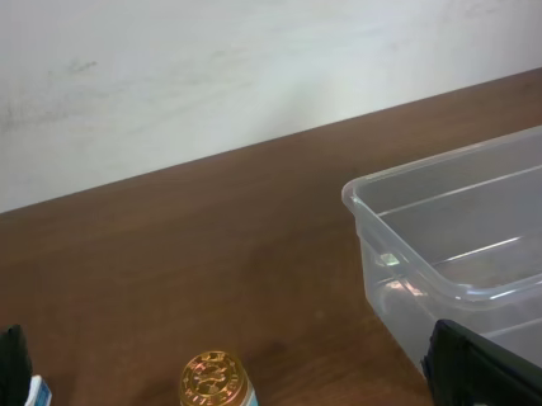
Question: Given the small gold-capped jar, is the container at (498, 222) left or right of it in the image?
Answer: Right.

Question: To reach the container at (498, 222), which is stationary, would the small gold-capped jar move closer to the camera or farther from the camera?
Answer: Farther.

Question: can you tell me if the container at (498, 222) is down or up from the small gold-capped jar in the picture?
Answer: Up.

